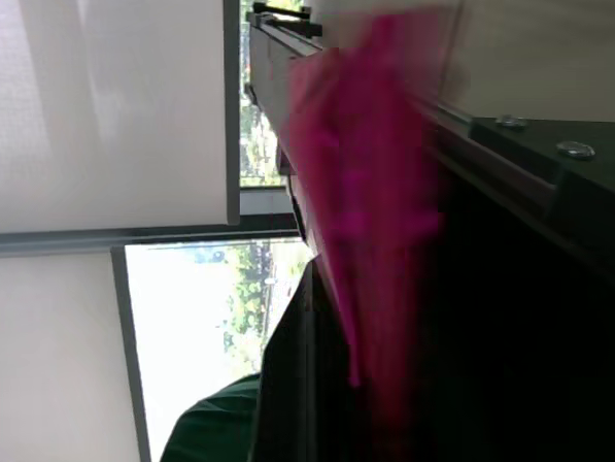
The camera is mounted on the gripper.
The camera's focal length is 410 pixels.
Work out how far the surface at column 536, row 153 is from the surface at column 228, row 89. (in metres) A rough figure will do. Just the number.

0.76

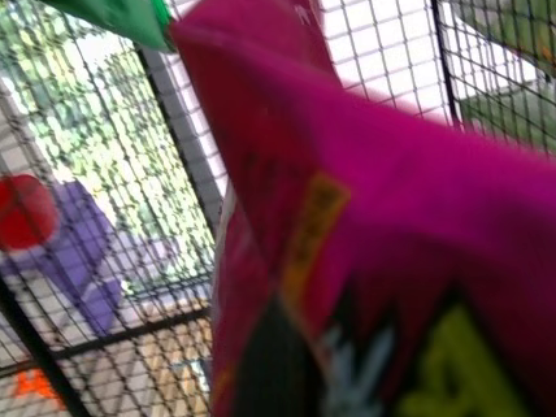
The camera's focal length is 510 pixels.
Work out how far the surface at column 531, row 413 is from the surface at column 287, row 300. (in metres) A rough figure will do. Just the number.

0.03

